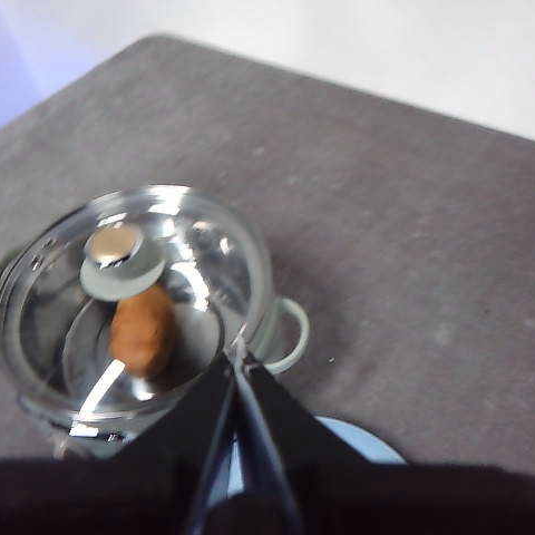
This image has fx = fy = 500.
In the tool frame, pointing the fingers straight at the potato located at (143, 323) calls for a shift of 82 mm to the left and 136 mm down.
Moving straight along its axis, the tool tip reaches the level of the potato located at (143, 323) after 280 mm.
